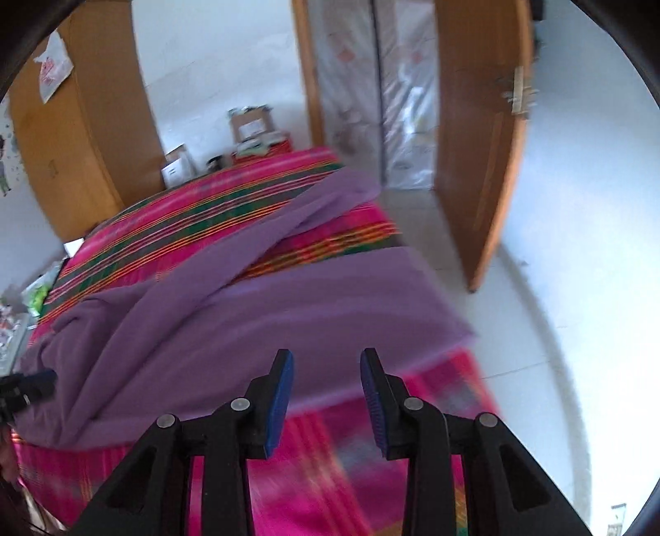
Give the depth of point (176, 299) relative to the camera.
The estimated depth of point (176, 299) from the camera is 0.225m.

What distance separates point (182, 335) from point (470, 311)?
In the real scene, point (182, 335) and point (470, 311) are separated by 1.102m, point to point.

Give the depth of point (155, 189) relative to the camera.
The z-distance from the camera to point (155, 189) is 1.169m.

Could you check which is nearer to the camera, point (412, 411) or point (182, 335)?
Checking point (412, 411) against point (182, 335), the one with less depth is point (412, 411).

